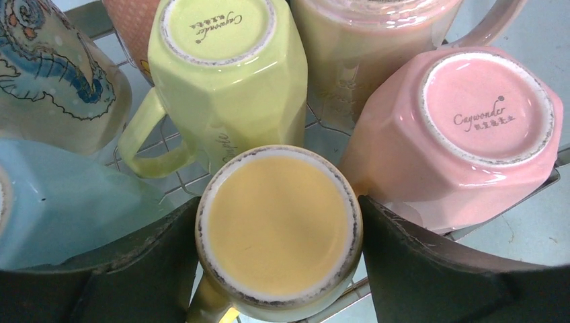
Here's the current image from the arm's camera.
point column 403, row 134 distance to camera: 4 inches
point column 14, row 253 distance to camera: 4 inches
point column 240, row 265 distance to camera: 4 inches
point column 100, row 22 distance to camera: 10 inches
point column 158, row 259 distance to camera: 3 inches
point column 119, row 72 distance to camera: 9 inches
